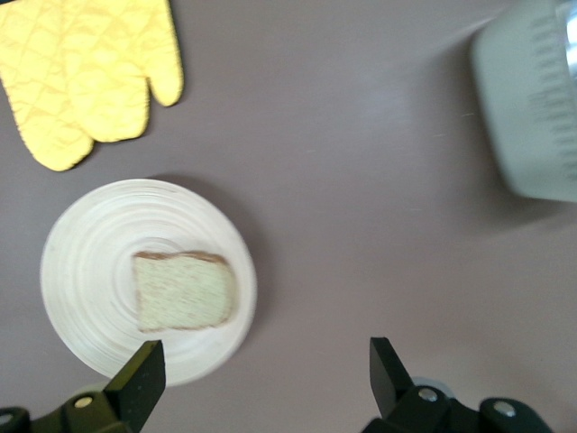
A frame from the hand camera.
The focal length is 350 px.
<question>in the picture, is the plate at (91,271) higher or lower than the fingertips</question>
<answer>In the picture, the plate at (91,271) appears higher than the fingertips.</answer>
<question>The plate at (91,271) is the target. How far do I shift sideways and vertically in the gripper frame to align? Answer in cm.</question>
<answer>You'd move 27.8 centimeters left and 5.8 centimeters down.</answer>
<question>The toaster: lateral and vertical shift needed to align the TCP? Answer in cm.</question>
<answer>Slide 28.6 centimeters right and 15.6 centimeters up.</answer>
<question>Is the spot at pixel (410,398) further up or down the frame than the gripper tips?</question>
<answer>In the frame, the spot at pixel (410,398) appears further down.</answer>
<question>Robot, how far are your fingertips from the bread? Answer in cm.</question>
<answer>Approximately 35.7 centimeters.</answer>
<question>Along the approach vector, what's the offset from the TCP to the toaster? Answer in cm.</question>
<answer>I'd say 24.3 centimeters.</answer>
